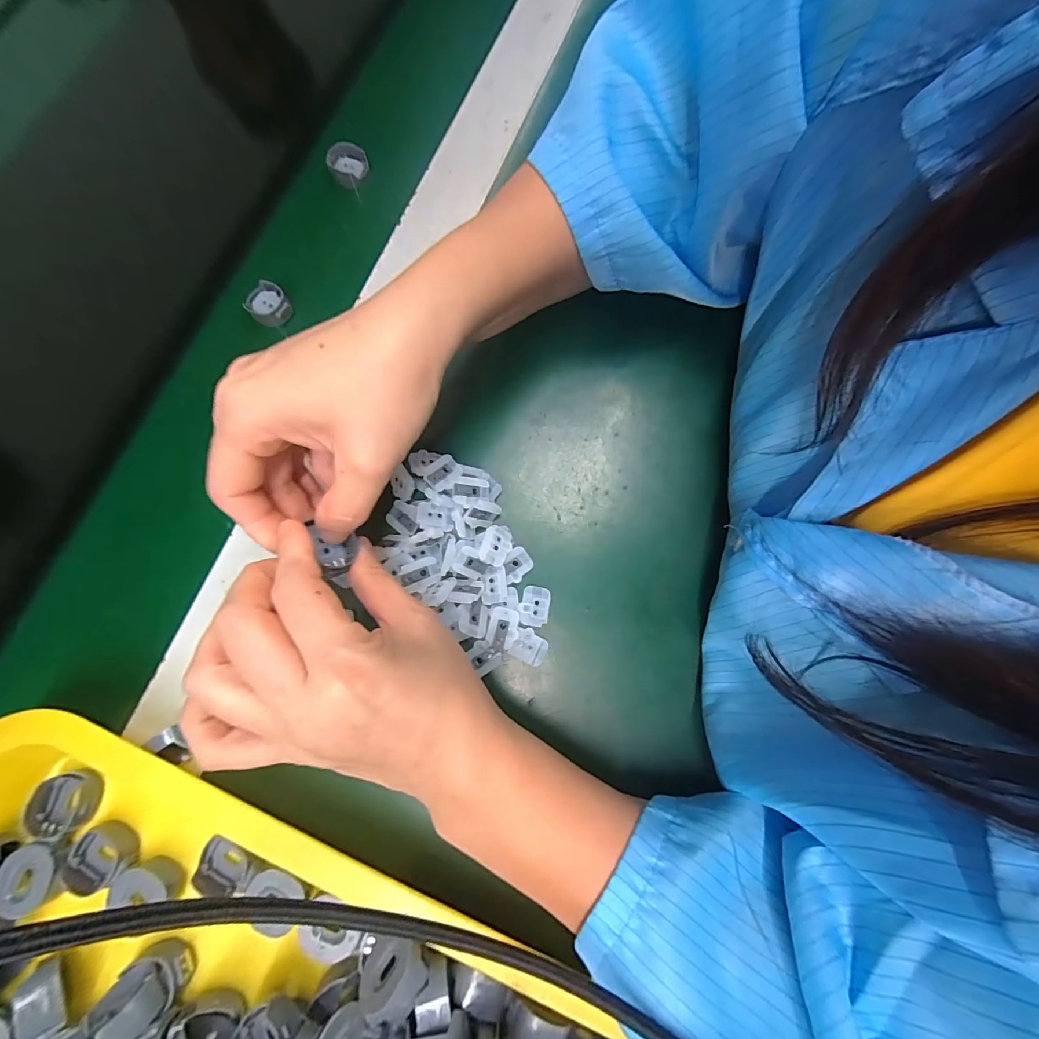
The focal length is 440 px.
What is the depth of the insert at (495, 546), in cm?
24.3
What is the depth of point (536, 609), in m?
0.242
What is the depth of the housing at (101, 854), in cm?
21.2
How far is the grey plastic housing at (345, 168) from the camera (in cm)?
32.5
